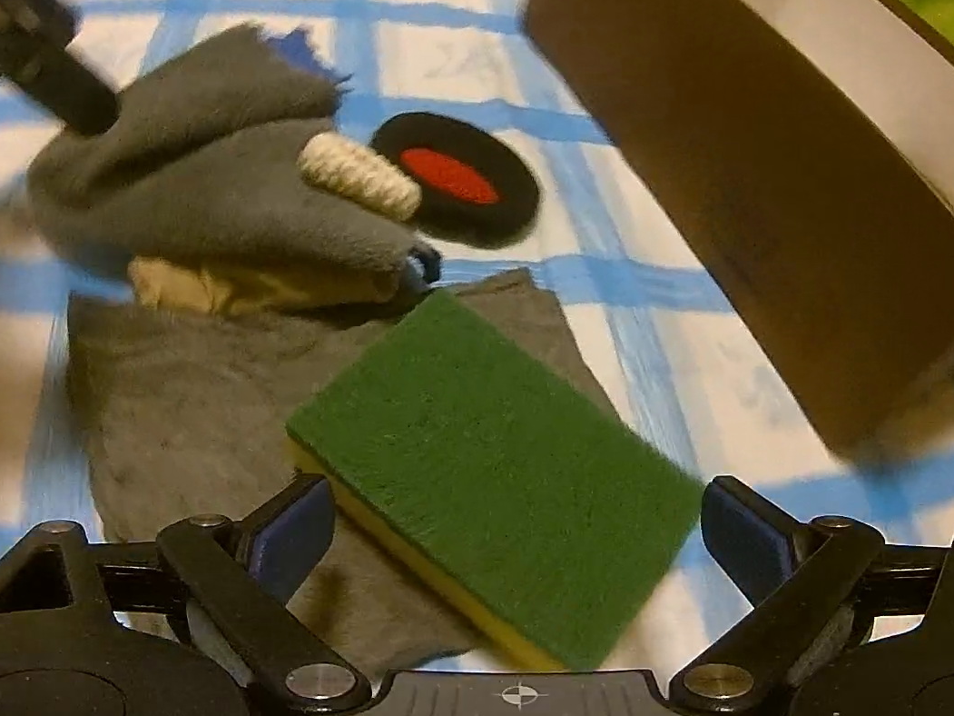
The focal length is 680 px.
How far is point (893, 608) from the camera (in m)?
0.080
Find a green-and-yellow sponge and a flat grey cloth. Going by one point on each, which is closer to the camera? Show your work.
Green-and-yellow sponge: at (493, 467), depth ≈ 18.7 cm
Flat grey cloth: at (185, 411), depth ≈ 20.7 cm
Comparison: 18.7 < 20.7
Answer: green-and-yellow sponge
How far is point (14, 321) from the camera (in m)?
0.210
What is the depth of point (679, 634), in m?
0.210
